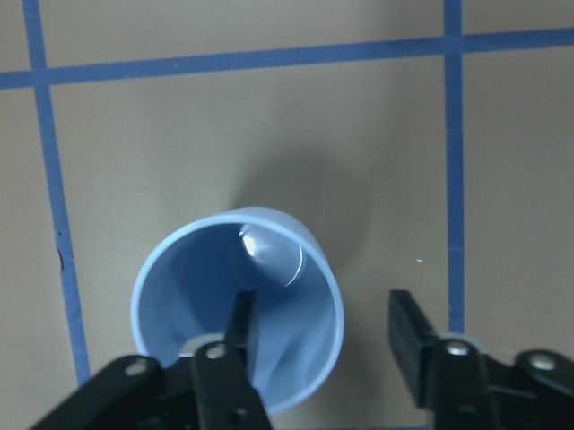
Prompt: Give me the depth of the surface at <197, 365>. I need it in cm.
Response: 10.2 cm

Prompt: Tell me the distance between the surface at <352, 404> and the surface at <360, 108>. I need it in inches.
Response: 7.2 in

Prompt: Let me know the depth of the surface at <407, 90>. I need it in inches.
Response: 9.4 in

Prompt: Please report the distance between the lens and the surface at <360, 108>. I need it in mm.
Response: 241 mm

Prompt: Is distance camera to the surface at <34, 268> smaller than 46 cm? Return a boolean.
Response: true

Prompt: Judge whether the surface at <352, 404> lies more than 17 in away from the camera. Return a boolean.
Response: false

